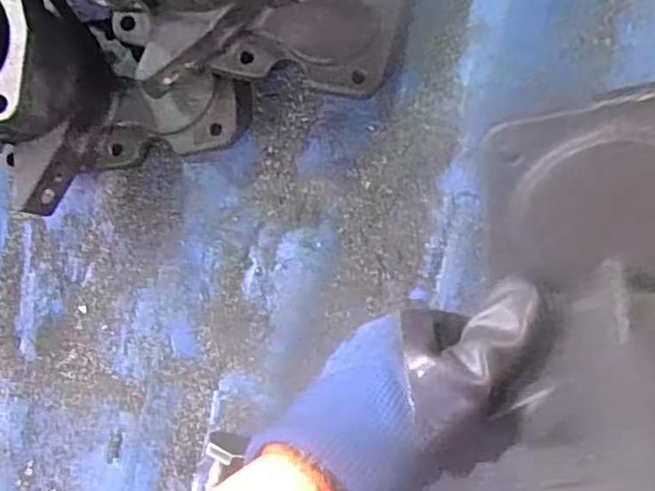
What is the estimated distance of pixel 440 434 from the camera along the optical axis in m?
0.276

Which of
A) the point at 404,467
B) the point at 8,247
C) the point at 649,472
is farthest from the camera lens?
the point at 8,247

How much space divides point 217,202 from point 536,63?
23.7cm

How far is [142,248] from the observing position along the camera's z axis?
19.44 inches

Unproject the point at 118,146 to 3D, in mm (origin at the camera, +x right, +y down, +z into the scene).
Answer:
(-154, -73, 485)

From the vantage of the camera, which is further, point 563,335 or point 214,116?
point 214,116

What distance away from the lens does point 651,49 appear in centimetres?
44.7

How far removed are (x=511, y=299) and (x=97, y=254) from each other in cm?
32.2

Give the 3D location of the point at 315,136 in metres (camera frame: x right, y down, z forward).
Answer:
(-0.009, -0.077, 0.479)

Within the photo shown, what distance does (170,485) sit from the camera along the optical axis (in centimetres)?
47.8

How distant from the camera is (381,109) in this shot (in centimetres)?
47.7

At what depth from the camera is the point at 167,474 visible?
18.89 inches

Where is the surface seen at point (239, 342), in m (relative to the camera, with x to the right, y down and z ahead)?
(-0.064, 0.071, 0.480)

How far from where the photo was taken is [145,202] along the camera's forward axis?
49.3cm

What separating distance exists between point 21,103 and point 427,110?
0.263m

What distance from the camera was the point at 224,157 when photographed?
1.596 feet

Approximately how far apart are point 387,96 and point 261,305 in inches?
6.79

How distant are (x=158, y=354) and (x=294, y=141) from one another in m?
0.186

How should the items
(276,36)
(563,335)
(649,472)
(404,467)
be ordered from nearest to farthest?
(649,472) → (404,467) → (563,335) → (276,36)

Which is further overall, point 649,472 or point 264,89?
point 264,89

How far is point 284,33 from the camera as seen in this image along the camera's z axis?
0.450 meters

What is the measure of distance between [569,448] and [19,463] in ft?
1.394

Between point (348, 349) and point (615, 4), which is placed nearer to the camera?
point (348, 349)
